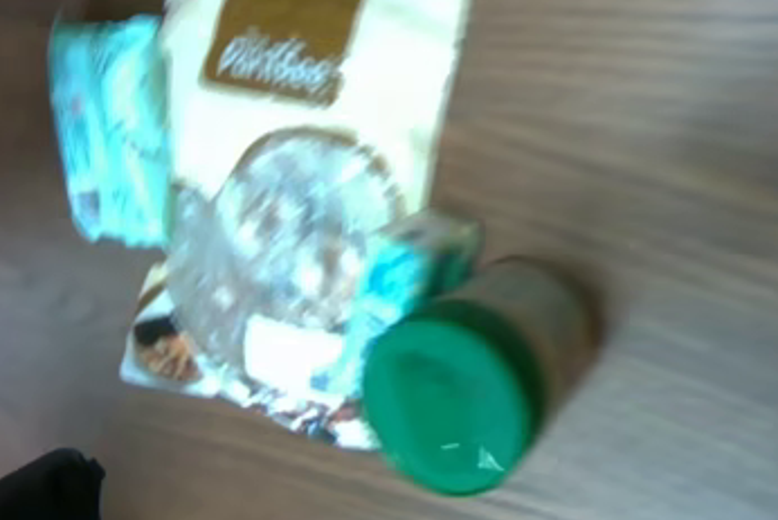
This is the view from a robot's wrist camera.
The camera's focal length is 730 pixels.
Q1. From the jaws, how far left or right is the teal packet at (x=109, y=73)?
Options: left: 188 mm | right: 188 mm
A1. left: 188 mm

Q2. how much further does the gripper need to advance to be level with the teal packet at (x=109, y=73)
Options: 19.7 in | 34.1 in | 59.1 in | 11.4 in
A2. 11.4 in

